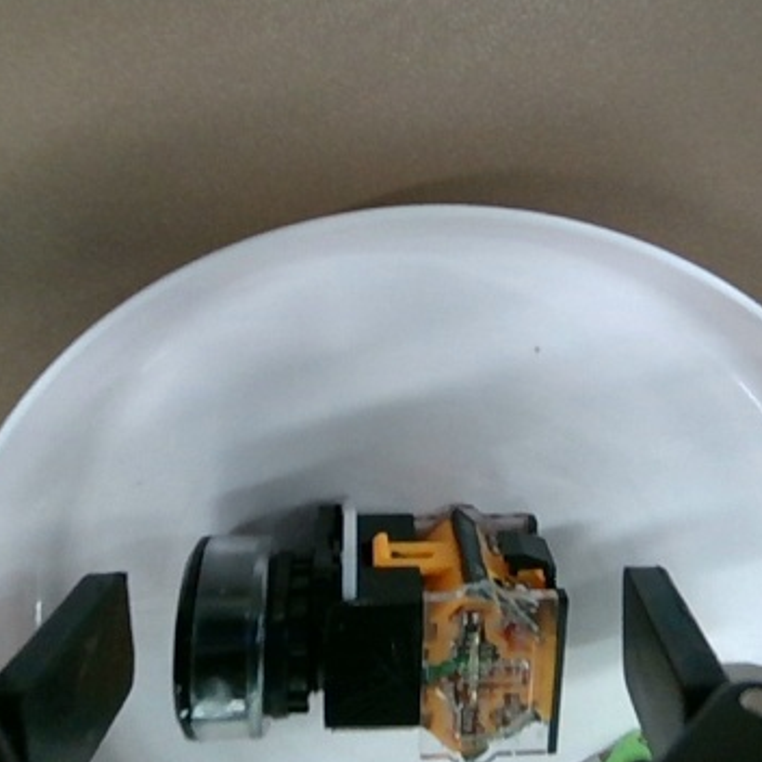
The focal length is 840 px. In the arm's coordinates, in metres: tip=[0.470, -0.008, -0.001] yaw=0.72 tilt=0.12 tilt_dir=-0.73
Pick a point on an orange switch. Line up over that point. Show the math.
Orange switch: at (371, 650)
Spot straight below the gripper: (375, 585)
Error right in the image ≈ 0.001 m
Error up in the image ≈ 0.002 m
Image right, in the arm's axes = (cos(yaw), sin(yaw)) = (cos(0.72), sin(0.72)) = (0.752, 0.659)
Image up, in the arm's axes = (-sin(yaw), cos(yaw)) = (-0.659, 0.752)
Move = error right × image right + error up × image up = 0.001 × (0.752, 0.659) + 0.002 × (-0.659, 0.752) = (-0.001, 0.002) m
Target = tip + move = (0.470, -0.008) + (-0.001, 0.002) = (0.469, -0.006) m
Distance to move = √((-0.001)² + 0.002²) = 0.002 m
Lined up before the move (within 0.02 m)? 0.002 < 0.02, so yes
